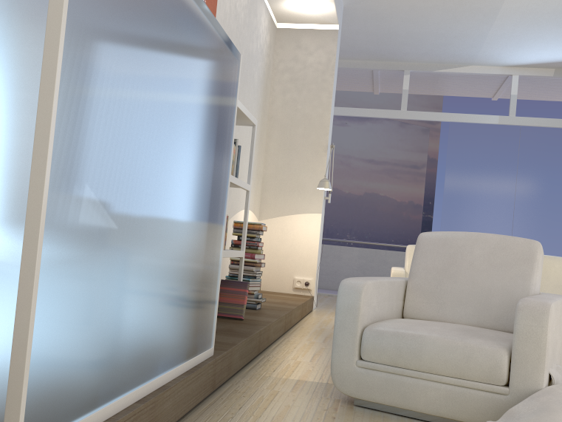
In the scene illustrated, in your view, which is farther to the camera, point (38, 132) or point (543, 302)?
point (543, 302)

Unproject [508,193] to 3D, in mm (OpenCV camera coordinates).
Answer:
(3280, -254, 9593)

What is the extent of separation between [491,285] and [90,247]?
7.44 ft

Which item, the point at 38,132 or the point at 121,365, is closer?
the point at 38,132

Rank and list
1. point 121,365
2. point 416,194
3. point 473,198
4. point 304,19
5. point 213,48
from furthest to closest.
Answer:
point 416,194 → point 473,198 → point 304,19 → point 213,48 → point 121,365

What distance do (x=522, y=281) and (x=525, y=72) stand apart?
722 centimetres

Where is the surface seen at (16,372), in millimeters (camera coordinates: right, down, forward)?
(-557, 339, 1356)

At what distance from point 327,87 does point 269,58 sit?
726mm

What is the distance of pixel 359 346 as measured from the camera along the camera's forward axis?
2.99 meters

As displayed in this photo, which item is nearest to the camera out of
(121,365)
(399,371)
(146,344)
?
(121,365)

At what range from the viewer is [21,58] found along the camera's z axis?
4.62 feet

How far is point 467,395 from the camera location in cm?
273

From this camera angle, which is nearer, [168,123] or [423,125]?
[168,123]

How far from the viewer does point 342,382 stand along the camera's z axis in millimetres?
2996

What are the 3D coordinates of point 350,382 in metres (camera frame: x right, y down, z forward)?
(0.31, 0.78, 2.98)

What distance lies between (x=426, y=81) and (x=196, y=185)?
8682 mm

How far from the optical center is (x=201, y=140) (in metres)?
2.51

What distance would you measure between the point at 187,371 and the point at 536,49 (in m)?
7.79

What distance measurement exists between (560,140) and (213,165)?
809cm

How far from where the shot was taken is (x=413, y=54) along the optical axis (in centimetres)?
946

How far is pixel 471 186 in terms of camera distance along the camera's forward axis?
9681 millimetres

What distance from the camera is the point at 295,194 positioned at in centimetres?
742

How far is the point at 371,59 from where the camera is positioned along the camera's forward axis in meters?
9.88
